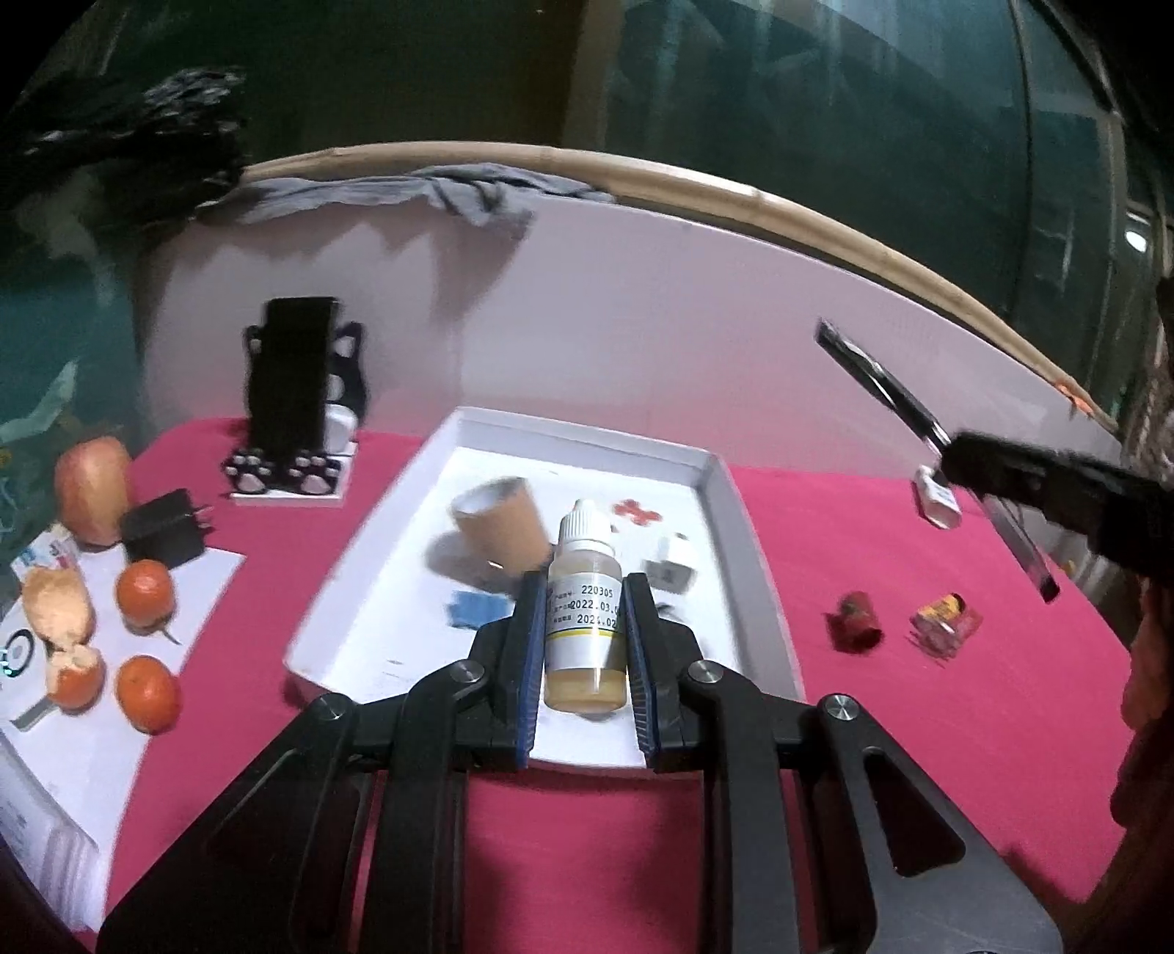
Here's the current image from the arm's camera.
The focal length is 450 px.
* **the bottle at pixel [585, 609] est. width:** 1.8 centimeters
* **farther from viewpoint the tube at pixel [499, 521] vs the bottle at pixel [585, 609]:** the tube
